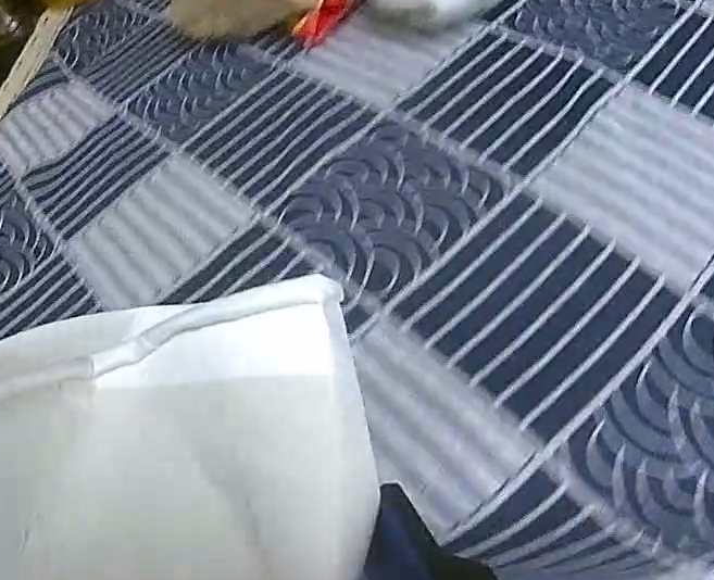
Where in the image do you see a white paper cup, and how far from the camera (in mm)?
[147, 533], 87 mm

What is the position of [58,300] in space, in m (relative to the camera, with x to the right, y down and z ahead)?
(-0.133, 0.004, 0.278)

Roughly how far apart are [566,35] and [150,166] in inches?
8.34

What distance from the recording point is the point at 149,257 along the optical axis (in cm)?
27.6

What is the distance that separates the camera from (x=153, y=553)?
0.285 ft

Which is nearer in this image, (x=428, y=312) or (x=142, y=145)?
(x=428, y=312)

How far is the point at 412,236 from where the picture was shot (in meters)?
0.242

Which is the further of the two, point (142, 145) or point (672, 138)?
point (142, 145)

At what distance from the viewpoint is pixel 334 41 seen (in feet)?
1.085

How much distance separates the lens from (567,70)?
10.60 inches

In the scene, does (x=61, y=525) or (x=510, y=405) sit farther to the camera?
(x=510, y=405)

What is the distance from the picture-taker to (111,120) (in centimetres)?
35.5

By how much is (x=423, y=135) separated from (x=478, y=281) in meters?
0.077

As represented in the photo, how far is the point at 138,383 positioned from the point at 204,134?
9.74 inches

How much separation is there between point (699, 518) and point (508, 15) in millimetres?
236

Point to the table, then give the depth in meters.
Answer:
[590, 218], 0.225 meters

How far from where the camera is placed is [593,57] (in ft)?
0.885

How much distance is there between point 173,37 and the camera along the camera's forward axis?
0.389 m

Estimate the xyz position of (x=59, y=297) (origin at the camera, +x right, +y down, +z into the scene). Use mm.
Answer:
(-133, 2, 279)
